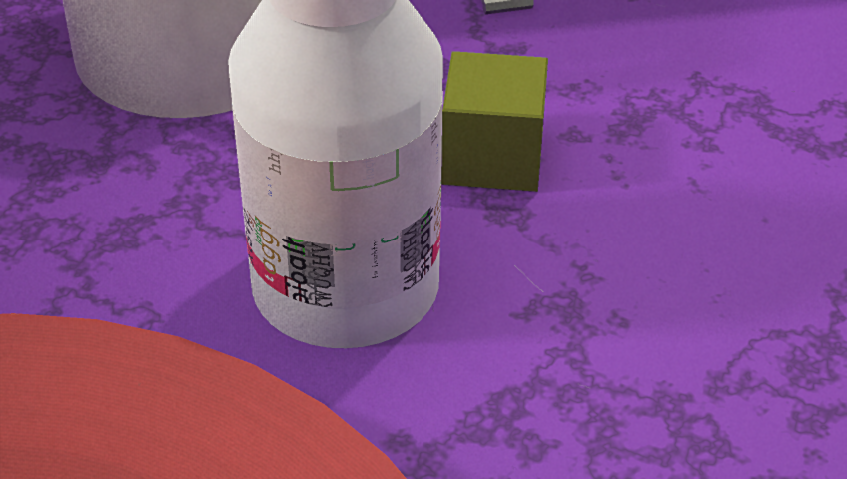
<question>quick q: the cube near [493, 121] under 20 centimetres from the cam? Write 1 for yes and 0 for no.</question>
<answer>0</answer>
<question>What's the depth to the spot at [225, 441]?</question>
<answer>34.5 centimetres</answer>
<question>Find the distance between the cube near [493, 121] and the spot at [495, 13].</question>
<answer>9.2 centimetres</answer>
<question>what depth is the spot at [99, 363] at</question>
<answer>35.9 centimetres</answer>
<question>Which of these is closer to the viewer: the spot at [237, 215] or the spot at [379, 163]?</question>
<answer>The spot at [379, 163]</answer>
